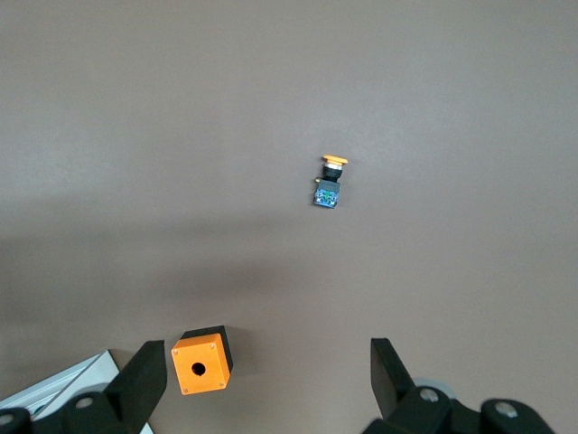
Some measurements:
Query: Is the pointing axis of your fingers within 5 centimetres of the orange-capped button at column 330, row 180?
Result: no
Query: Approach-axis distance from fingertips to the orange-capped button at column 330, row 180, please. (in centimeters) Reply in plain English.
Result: Along the tool axis, the orange-capped button at column 330, row 180 sits beyond the tool tip by 37.9 centimetres.
